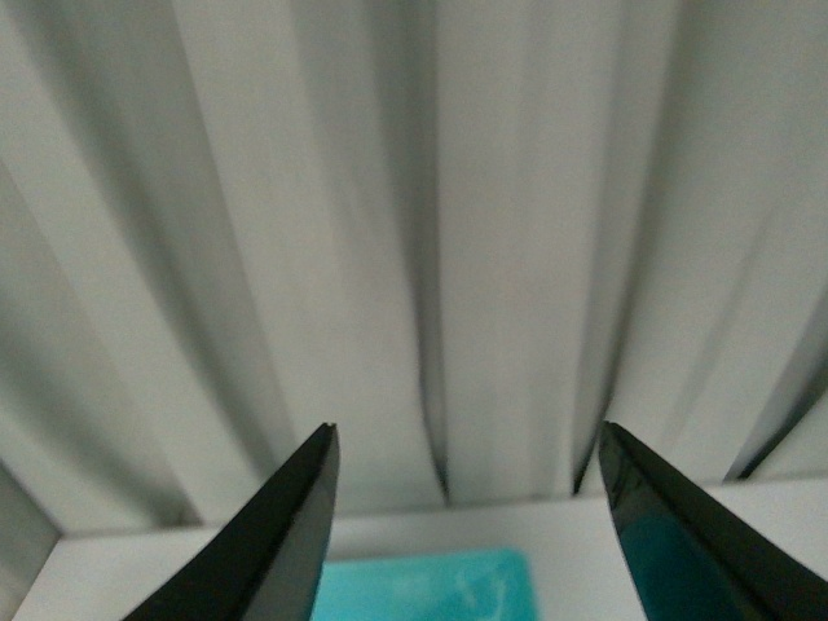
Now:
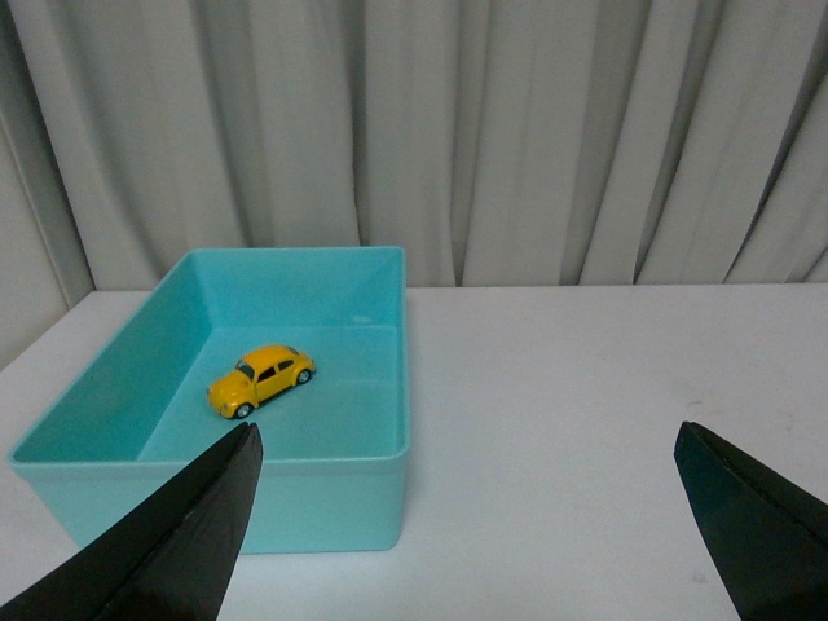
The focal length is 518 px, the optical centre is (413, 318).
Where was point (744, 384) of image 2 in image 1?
out of view
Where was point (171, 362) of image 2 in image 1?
hidden
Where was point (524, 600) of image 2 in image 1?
out of view
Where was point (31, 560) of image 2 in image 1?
out of view
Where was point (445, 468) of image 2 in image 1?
out of view
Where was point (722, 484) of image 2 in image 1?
on the gripper
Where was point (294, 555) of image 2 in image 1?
out of view
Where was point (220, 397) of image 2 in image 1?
out of view
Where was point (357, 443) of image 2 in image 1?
out of view
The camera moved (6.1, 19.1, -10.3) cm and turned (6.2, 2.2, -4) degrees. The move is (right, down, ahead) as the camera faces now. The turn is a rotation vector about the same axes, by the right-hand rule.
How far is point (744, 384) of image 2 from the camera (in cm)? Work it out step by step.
Match in image 1: out of view, so can't triangulate
Depth by eye ≈ 52.7 cm
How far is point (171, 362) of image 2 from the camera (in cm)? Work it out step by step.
Match in image 1: hidden, so can't triangulate
Depth by eye ≈ 49.6 cm
